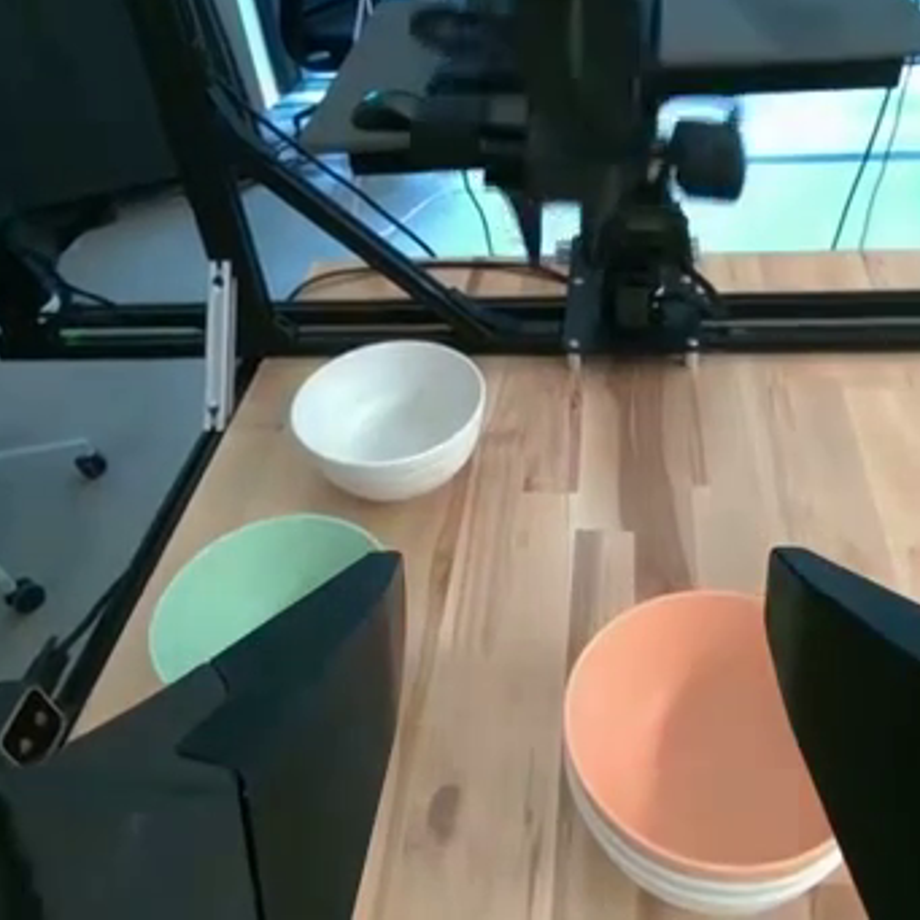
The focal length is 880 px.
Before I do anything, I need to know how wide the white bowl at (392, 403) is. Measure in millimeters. 147 millimeters.
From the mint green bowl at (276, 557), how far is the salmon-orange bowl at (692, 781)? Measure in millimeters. 307 millimeters.
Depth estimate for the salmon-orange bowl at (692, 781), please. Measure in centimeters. 43.8 centimeters.
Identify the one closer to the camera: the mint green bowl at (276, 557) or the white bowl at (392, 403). The mint green bowl.
